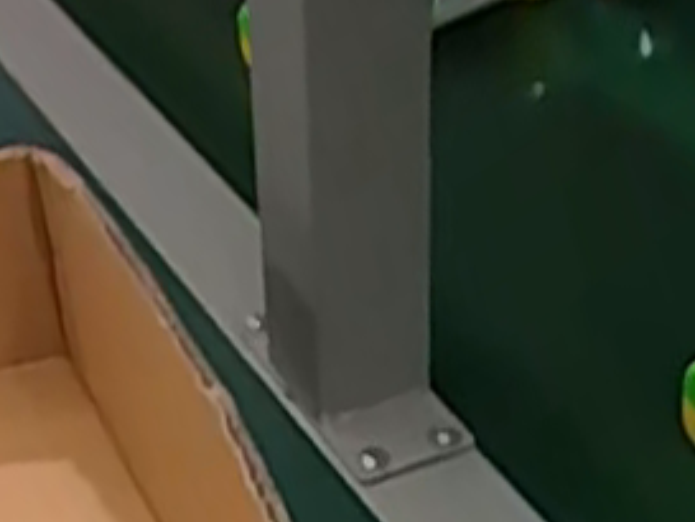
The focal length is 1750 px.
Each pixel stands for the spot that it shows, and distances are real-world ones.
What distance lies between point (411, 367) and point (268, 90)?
100 mm

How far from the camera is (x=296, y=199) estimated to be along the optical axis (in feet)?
1.689

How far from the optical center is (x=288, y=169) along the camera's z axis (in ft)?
1.670

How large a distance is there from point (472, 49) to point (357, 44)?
32.5cm

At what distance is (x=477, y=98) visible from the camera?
0.831 m

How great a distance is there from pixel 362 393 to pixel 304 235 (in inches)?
2.23

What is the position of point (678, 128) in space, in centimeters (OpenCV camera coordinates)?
(17.6, -7.1, 92.7)

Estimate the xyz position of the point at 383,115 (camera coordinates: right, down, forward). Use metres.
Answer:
(0.010, -0.041, 0.496)

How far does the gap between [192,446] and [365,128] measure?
0.546 feet

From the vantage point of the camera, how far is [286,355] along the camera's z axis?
552 mm

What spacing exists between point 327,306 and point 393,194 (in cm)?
4.0

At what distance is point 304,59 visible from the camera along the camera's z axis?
19.29 inches

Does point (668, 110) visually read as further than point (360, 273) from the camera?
Yes

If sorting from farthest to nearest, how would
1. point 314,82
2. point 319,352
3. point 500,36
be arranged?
point 500,36, point 319,352, point 314,82

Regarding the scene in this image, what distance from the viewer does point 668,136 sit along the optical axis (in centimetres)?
92.6

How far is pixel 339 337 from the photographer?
53.1cm

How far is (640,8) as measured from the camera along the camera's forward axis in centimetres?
85.0

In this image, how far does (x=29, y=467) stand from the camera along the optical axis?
523 millimetres

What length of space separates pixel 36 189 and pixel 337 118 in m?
0.099

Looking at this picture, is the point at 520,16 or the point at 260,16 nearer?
the point at 260,16

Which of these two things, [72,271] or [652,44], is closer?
[72,271]

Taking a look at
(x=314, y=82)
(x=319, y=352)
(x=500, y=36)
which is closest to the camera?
(x=314, y=82)

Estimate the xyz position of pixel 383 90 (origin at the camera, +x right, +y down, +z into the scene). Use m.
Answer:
(0.010, -0.047, 0.489)
